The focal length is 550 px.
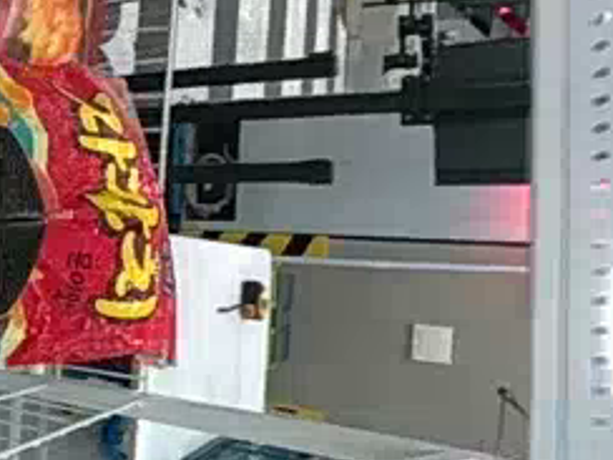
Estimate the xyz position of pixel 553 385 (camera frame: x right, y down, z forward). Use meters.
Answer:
(0.134, 0.085, 0.323)

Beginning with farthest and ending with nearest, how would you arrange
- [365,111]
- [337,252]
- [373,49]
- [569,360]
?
[373,49]
[337,252]
[365,111]
[569,360]

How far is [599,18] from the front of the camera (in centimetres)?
34.1

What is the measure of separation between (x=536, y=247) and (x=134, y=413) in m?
0.28

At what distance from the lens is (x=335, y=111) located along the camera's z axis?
1292mm

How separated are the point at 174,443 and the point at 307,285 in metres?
1.20

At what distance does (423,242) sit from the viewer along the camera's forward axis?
2008 millimetres

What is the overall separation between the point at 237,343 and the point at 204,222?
1.11 m

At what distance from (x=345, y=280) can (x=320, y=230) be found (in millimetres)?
209

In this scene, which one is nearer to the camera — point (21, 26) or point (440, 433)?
point (21, 26)

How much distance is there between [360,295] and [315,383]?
14.06 inches

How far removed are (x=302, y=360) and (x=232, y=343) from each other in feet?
3.15

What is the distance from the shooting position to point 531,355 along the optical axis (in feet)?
1.08

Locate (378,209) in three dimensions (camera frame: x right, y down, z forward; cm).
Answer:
(25.1, -7.4, 204.6)

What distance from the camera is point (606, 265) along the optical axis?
0.32 meters

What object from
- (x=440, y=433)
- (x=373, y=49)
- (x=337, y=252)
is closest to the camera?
(x=440, y=433)

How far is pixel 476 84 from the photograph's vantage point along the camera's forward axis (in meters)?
1.25

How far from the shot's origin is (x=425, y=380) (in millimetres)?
1914

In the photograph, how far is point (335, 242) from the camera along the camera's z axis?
2104 millimetres

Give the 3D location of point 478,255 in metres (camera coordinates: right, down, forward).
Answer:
(0.583, 0.085, 1.992)

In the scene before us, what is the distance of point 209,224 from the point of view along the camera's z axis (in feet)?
7.14

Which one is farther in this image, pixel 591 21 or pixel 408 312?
pixel 408 312

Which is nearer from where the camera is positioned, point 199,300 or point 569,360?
point 569,360
